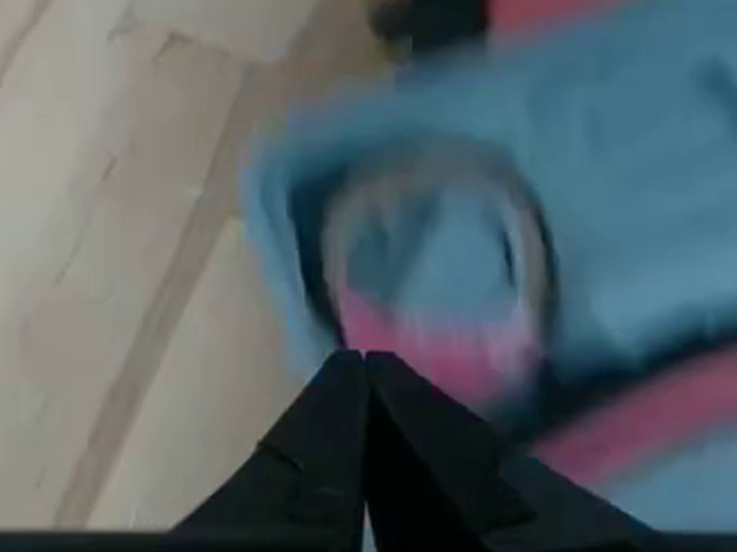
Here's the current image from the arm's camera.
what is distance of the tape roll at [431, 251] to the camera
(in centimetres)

13.0

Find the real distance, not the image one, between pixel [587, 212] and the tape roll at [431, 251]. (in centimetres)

2.9

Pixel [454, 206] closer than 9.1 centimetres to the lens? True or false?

false

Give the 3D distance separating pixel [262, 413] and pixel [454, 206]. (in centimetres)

5.5

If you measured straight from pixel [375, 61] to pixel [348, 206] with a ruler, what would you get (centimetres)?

4.6

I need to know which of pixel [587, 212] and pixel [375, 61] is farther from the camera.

pixel [375, 61]

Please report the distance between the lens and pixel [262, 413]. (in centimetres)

14.5

